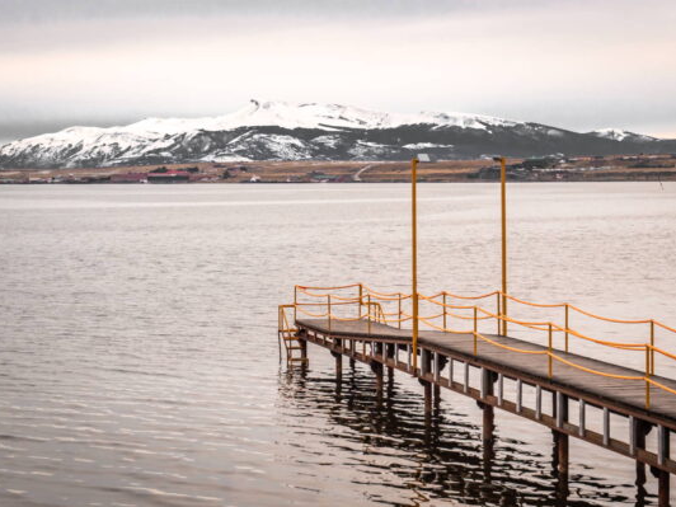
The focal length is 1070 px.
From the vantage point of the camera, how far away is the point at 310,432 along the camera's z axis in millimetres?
28937

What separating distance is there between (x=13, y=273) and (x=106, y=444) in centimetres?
5153

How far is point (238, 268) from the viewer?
79.1 meters

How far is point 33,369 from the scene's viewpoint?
122 feet

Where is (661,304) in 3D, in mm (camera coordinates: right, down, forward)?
(16405, 2579, 53971)

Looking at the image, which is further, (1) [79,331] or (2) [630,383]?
(1) [79,331]

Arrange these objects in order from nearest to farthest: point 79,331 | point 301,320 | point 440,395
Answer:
point 440,395 → point 301,320 → point 79,331

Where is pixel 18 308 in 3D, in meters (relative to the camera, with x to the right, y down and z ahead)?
(-16.32, 2.79, 54.85)

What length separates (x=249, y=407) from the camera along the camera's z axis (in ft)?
103

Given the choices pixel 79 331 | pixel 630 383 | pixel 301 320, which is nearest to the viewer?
pixel 630 383

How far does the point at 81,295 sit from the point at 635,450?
149ft

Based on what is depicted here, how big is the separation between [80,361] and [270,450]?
13979 millimetres

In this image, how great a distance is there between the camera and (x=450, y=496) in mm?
23589

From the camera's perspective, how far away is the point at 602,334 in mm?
43152

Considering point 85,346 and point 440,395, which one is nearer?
point 440,395

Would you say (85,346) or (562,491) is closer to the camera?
(562,491)

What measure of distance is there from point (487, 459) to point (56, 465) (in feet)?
33.9

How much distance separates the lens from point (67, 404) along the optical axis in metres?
31.7

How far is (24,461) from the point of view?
25964 mm

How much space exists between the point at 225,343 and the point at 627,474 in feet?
70.7

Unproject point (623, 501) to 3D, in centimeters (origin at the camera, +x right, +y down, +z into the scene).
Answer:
(605, 526, 2258)

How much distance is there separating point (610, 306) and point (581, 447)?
28422mm

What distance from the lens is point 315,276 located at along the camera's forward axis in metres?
73.2
